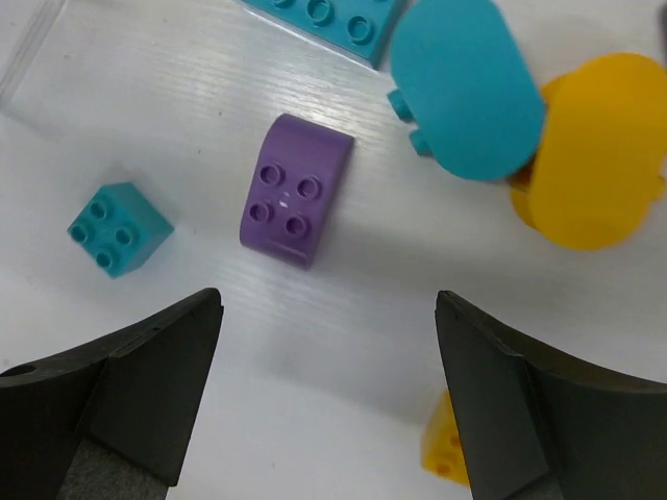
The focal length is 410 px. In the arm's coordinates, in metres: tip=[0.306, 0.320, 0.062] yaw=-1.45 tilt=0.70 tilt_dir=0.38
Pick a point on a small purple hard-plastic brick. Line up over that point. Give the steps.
Small purple hard-plastic brick: pixel (304, 155)
Where the gripper would land: (348, 271)
Offset right in the picture: about -0.014 m
Offset up in the picture: about 0.051 m
Picture right, in the arm's axes = (cos(yaw), sin(yaw)) = (cos(-1.45), sin(-1.45)) = (0.121, -0.993)
Picture up, in the arm's axes = (-sin(yaw), cos(yaw)) = (0.993, 0.121)
Move = offset right * picture right + offset up * picture up = -0.014 * (0.121, -0.993) + 0.051 * (0.993, 0.121) = (0.049, 0.020) m
New position = tip + move = (0.306, 0.320) + (0.049, 0.020) = (0.355, 0.340) m
Length of the move = sqrt(0.049^2 + 0.020^2) = 0.053 m
Already lined up (within 0.02 m)? 0.053 >= 0.02, so no
